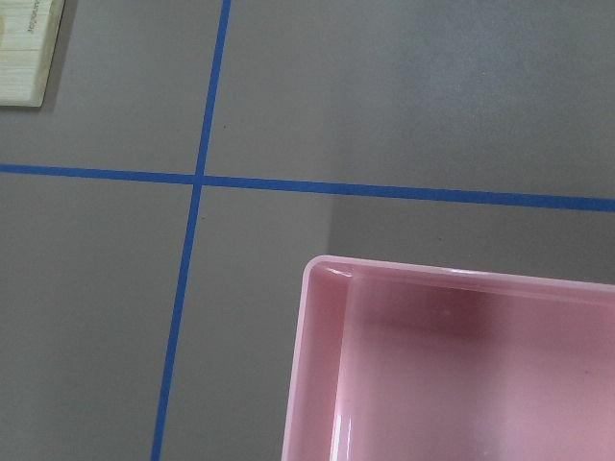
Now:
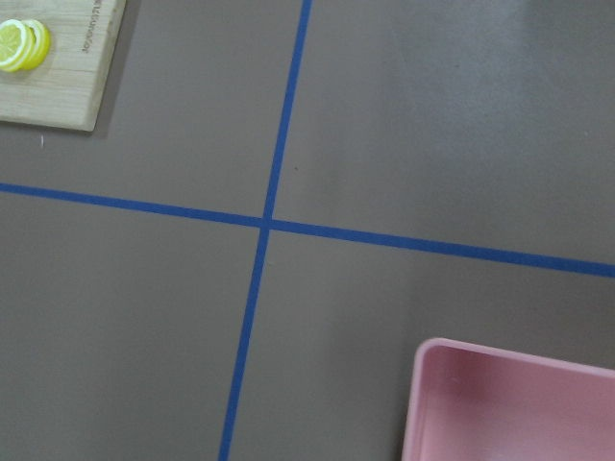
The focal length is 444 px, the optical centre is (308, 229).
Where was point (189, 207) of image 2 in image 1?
[129, 171]
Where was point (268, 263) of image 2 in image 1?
[201, 217]
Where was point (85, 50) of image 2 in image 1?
[30, 30]
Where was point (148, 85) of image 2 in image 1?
[89, 60]
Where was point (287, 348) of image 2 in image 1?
[220, 294]
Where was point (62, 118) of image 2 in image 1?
[11, 96]
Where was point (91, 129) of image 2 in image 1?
[39, 104]
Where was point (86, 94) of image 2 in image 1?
[32, 71]
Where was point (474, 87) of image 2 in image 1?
[382, 39]
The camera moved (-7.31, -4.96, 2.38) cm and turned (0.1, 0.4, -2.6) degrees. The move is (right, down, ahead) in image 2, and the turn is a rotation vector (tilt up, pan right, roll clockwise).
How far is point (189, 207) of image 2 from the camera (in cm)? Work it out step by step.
In image 1: (129, 171)
Lens distortion: small
With the camera's turn undone = (129, 171) rotated by (-0.1, -0.4, 2.6) degrees = (128, 163)
Parallax in x = 128 − 189 = -61 px
Pixels from centre = 128 − 308 = -180 px
Depth = (focal length × move right − pixels from centre × move ahead) ÷ parallax = (444 × (-7.31) − (-180) × 2.38) ÷ (-61) = (-3245.64 − (-428.4)) ÷ (-61) = -2817.24 ÷ (-61) = 46.2 cm
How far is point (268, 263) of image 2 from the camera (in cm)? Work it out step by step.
In image 1: (201, 217)
Lens distortion: small
With the camera's turn undone = (201, 217) rotated by (-0.1, -0.4, 2.6) degrees = (198, 213)
Parallax in x = 198 − 268 = -70 px
Pixels from centre = 198 − 308 = -110 px
Depth = (focal length × move right − pixels from centre × move ahead) ÷ parallax = (444 × (-7.31) − (-110) × 2.38) ÷ (-70) = (-3245.64 − (-261.8)) ÷ (-70) = -2983.84 ÷ (-70) = 42.6 cm
